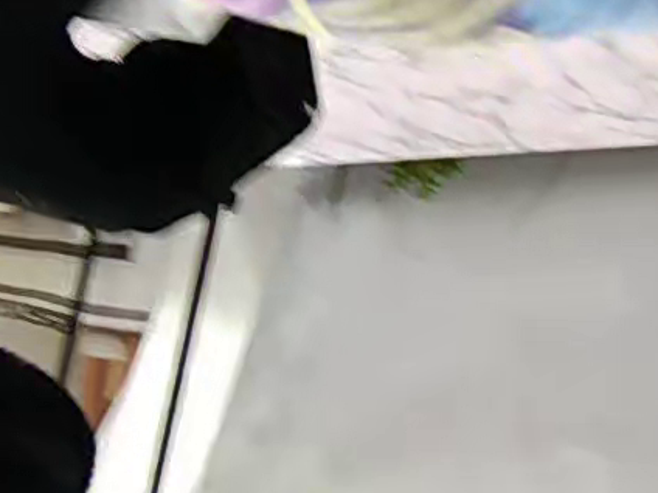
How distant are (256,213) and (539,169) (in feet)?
1.560

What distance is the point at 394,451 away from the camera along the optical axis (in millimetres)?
735

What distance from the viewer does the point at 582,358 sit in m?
0.615

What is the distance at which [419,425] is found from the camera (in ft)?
2.376

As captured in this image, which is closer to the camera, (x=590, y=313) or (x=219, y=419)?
(x=590, y=313)

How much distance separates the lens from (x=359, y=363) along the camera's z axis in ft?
2.729

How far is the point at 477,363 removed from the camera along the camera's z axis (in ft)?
2.292

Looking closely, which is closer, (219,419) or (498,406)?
(498,406)

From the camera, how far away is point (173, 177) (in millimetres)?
250

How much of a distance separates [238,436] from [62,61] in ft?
2.553

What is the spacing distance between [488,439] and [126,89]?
0.486m

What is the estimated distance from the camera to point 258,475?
0.899 meters

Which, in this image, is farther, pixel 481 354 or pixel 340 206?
pixel 340 206

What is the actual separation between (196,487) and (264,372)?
0.550 feet

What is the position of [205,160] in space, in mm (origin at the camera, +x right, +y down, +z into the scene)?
(-34, -24, 252)

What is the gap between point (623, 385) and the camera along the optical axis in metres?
0.582

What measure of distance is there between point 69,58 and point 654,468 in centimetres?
46.2

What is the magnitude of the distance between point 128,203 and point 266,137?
43 mm

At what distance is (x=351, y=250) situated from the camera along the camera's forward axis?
3.017 ft

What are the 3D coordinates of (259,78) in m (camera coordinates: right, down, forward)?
(-0.018, -0.046, 0.244)

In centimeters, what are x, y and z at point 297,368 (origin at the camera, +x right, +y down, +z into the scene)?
(-3.1, 13.3, 91.9)
